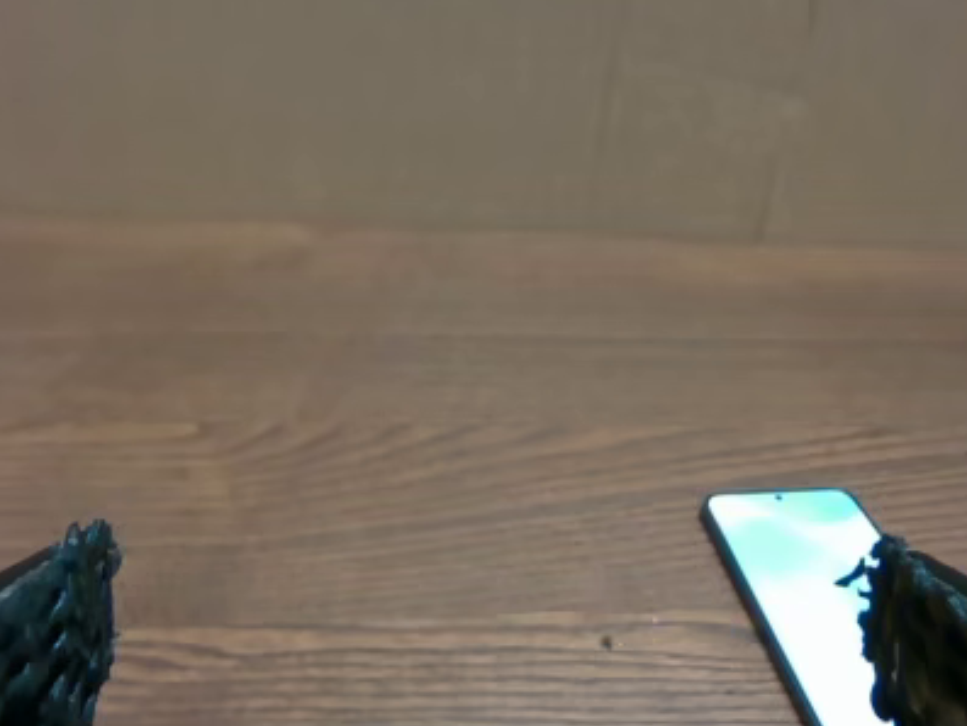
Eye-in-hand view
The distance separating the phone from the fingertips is 0.292 metres.
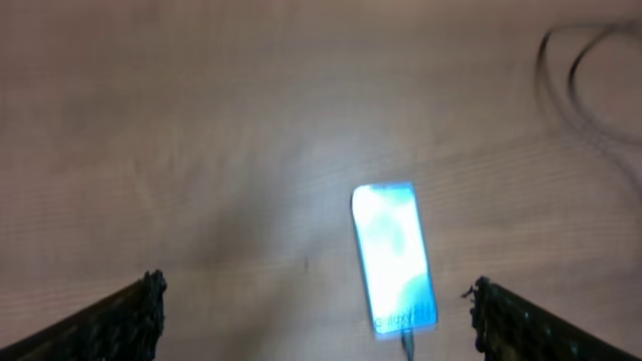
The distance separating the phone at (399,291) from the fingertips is 0.296 metres.
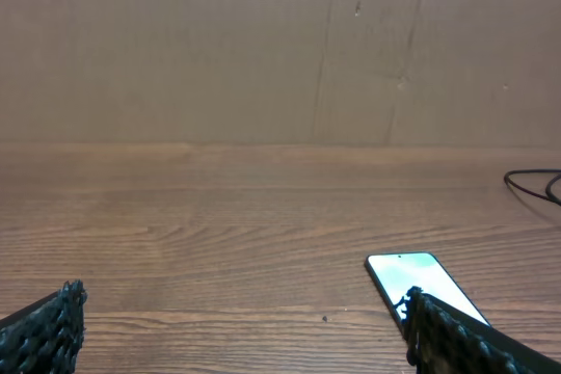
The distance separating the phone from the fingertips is 0.290 metres.
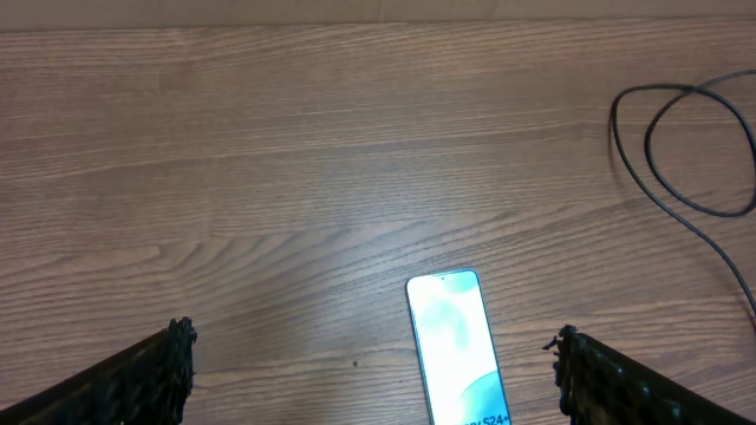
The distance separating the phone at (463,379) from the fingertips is 0.310 metres.
